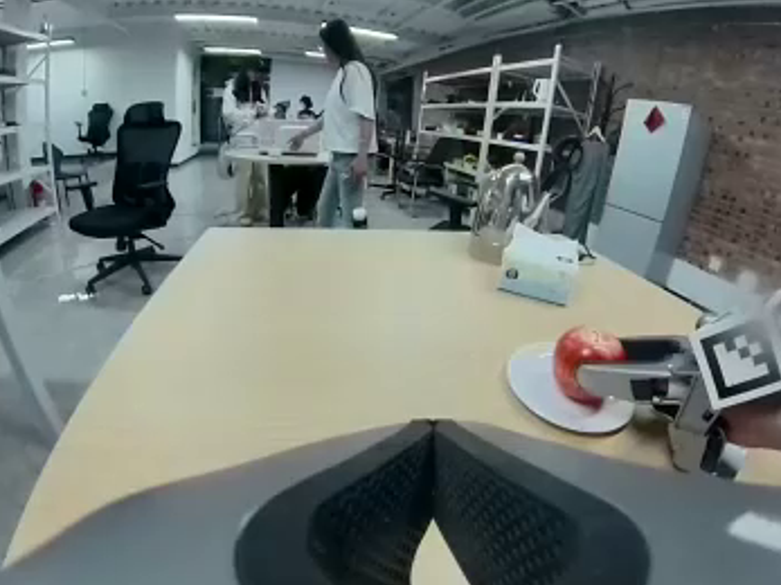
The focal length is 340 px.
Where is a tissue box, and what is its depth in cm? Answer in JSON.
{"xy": [539, 264], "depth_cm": 56.1}
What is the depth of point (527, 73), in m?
3.404
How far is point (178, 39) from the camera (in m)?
4.210
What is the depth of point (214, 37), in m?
4.652
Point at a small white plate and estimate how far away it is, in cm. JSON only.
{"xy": [527, 372], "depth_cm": 37.3}
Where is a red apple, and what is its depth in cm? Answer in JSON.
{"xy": [584, 343], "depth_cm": 32.4}
